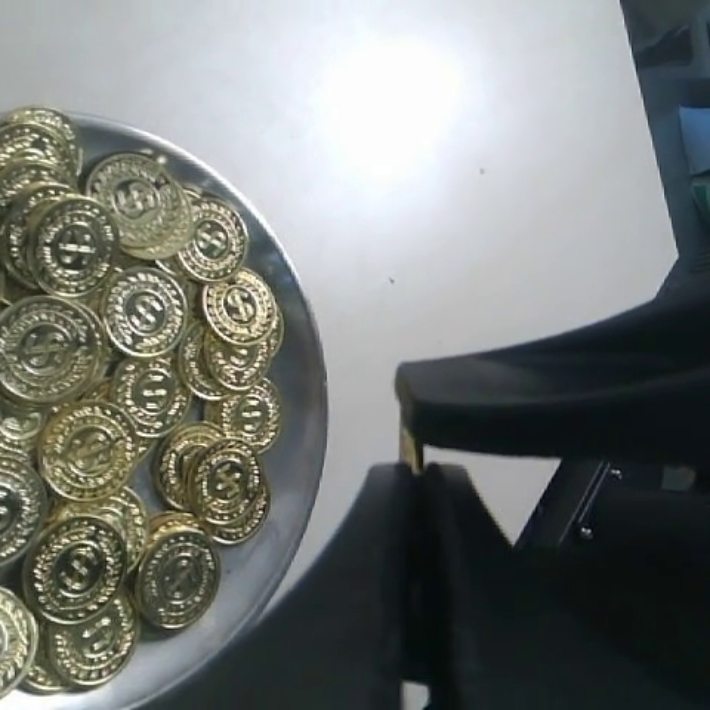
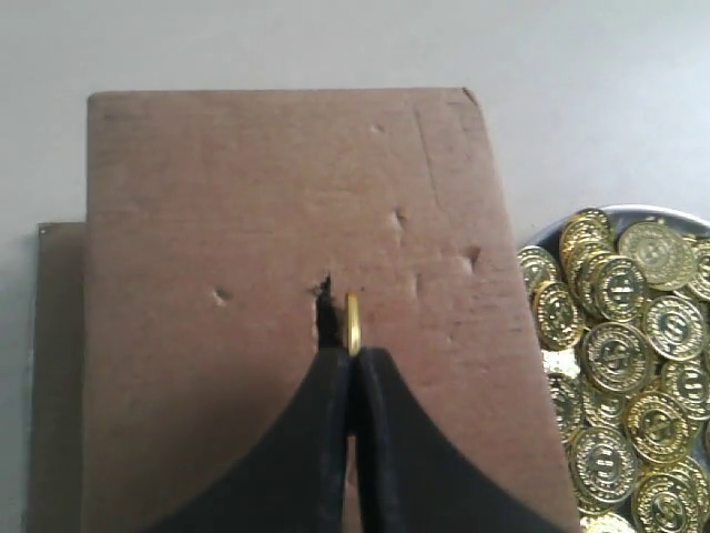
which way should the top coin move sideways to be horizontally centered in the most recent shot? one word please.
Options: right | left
left
